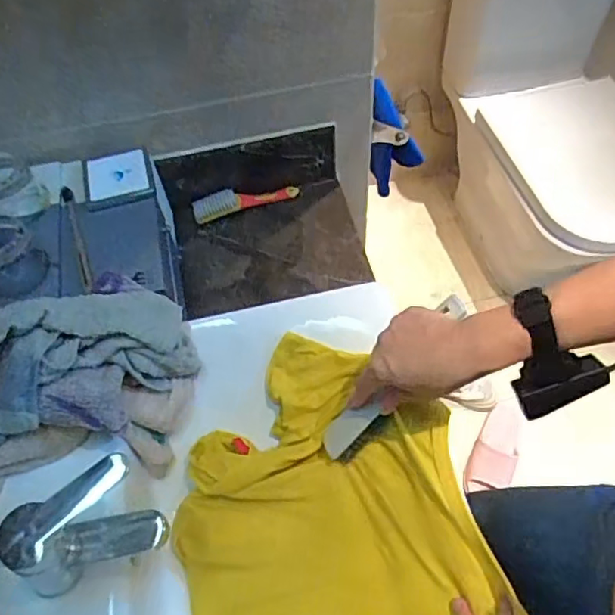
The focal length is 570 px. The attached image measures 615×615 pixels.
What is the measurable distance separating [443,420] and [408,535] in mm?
111

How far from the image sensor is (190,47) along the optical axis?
2.290ft

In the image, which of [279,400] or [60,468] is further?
[279,400]

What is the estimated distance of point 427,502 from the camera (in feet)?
1.726

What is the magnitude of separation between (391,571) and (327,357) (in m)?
0.213

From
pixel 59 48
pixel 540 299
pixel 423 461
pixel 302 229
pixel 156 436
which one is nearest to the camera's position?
pixel 540 299

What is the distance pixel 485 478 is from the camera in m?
1.231

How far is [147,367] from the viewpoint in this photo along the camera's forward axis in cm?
57.1

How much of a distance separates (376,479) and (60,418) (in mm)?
300

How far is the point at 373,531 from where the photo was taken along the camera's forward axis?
1.781 feet

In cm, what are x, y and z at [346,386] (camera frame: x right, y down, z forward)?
(4.1, 8.3, 59.8)

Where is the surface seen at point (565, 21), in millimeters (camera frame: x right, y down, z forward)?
(569, -631, 1260)

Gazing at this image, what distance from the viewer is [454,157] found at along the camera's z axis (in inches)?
64.71

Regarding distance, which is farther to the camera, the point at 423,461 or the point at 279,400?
the point at 279,400

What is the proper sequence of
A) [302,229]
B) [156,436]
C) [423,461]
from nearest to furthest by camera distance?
[423,461], [156,436], [302,229]

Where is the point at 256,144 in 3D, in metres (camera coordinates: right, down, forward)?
(-0.074, -0.237, 0.834)

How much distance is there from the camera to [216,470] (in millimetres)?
590

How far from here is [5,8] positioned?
64.0 centimetres

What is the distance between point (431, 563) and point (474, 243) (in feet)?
3.988

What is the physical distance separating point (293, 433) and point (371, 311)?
0.547 feet

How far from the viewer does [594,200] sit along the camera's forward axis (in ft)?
5.095

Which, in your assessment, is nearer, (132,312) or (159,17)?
(132,312)

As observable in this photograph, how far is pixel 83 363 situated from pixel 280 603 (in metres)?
0.291
